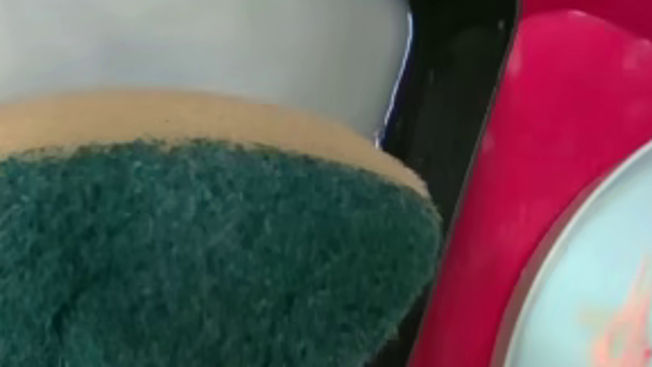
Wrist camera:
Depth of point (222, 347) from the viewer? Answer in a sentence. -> It's about 7.6cm away.
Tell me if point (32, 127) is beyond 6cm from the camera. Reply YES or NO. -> YES
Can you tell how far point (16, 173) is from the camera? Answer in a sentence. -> I'd estimate 6.4cm.
